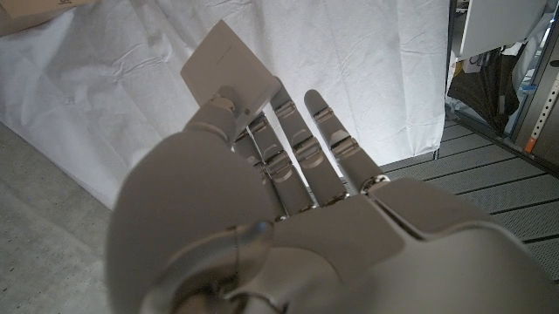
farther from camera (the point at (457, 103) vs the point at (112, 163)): the point at (457, 103)
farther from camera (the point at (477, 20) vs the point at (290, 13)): the point at (477, 20)
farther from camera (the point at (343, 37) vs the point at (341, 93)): the point at (341, 93)
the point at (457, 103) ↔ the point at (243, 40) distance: 276.0cm
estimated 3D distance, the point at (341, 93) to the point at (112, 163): 105.7cm
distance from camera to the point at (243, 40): 67.2cm
